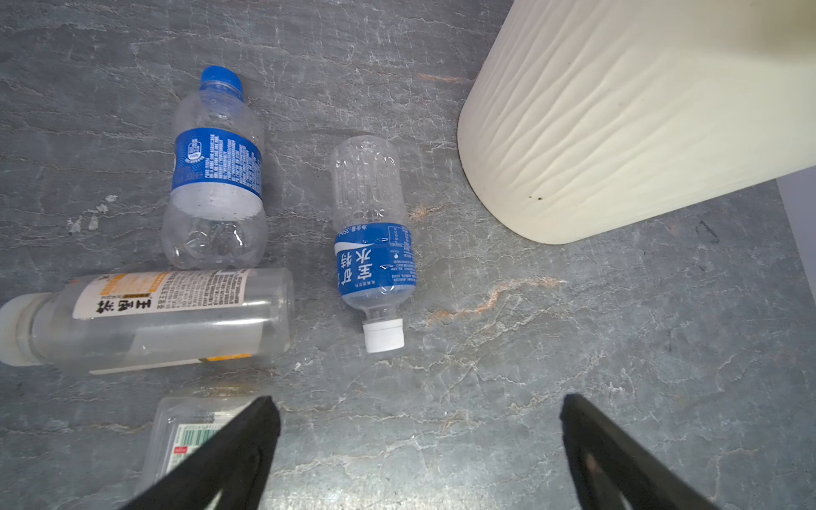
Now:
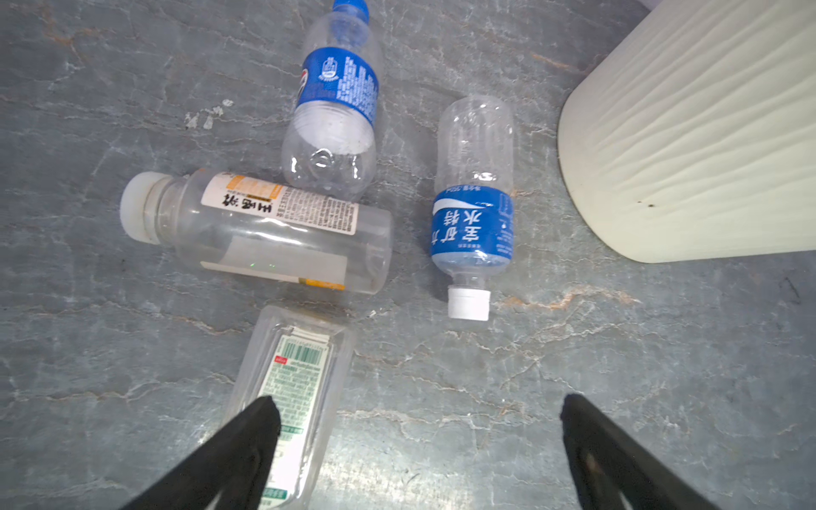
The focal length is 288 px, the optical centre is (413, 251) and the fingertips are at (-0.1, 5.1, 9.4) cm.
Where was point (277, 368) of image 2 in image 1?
[178, 459]
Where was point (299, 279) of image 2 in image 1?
[200, 360]
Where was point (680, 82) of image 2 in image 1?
[526, 88]
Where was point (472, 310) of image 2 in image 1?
[386, 341]
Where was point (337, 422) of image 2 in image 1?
[277, 484]
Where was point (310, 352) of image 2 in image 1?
[211, 433]
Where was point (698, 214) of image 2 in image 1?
[576, 199]
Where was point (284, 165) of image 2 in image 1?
[167, 251]
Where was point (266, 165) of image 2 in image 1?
[163, 249]
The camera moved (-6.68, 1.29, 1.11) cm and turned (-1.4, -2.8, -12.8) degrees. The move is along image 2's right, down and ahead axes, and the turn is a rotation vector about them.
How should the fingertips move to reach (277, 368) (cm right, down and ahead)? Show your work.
Match in image 1: (178, 459)
Lens distortion: small
Without the rotation = (178, 459) rotated by (1.4, 2.8, 12.8) degrees = (167, 388)
Disparity in x = 167 - 277 = -110 px
Pixels from centre = 167 - 413 = -246 px
Depth = (focal length × move right - pixels from centre × move ahead) / disparity = (288 × (-6.68) - (-246) × 1.11) / (-110) = (-1923.84 - (-273.06)) / (-110) = -1650.78 / (-110) = 15.0 cm
Right of the camera ≈ -7.1 cm
Down from the camera ≈ 5.7 cm
Offset = (right, down, depth) - fingertips = (-7.1, 5.7, 15.0) - (-0.1, 5.1, 9.4) = (-7.0, 0.6, 5.6) cm
Would closing now pinch that exact spot? no
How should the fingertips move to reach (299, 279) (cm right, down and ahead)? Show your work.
Match in image 1: (200, 360)
Lens distortion: small
Without the rotation = (200, 360) rotated by (1.4, 2.8, 12.8) degrees = (205, 302)
Disparity in x = 205 - 299 = -94 px
Pixels from centre = 205 - 413 = -208 px
Depth = (focal length × move right - pixels from centre × move ahead) / disparity = (288 × (-6.68) - (-208) × 1.11) / (-94) = (-1923.84 - (-230.88)) / (-94) = -1692.96 / (-94) = 18.0 cm
Right of the camera = (x - centre x) × depth / focal length = (299 - 413) × 18.0 / 288 = -7.1 cm
Down from the camera = (y - centre y) × depth / focal length = (279 - 251) × 18.0 / 288 = 1.8 cm
Offset = (right, down, depth) - fingertips = (-7.1, 1.8, 18.0) - (-0.1, 5.1, 9.4) = (-7.0, -3.3, 8.6) cm
Would closing now pinch that exact spot? no
